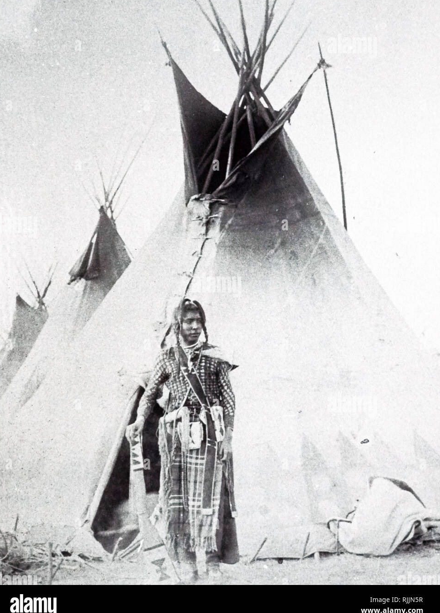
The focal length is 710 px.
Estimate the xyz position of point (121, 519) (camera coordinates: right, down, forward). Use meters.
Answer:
(-0.59, 1.27, 4.24)

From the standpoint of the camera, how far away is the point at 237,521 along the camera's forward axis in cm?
422

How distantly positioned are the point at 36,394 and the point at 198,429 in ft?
3.62

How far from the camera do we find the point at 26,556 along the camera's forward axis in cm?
435

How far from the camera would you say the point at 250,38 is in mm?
4681

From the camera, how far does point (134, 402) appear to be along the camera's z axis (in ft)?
14.4

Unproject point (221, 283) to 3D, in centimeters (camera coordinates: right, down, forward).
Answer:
(1, -14, 448)

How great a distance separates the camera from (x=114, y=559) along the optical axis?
4.23 m

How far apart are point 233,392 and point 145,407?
540 mm

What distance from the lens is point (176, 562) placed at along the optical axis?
4198mm

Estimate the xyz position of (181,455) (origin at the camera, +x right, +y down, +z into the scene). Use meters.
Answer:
(-0.23, 0.89, 4.21)

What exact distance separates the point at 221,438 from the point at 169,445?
309 mm

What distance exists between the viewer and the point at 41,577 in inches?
170

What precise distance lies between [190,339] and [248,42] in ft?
6.54

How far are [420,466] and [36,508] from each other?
236cm

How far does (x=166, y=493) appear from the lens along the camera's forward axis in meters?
4.21

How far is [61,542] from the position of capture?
169 inches

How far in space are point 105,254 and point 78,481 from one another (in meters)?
1.45
